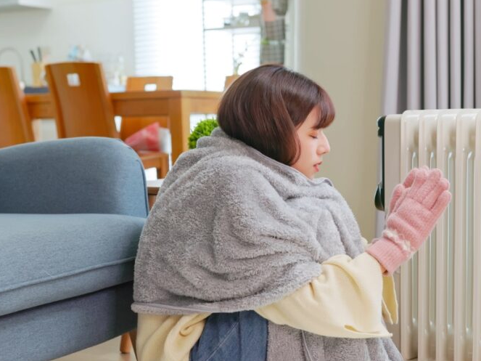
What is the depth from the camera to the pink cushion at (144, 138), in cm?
388.5
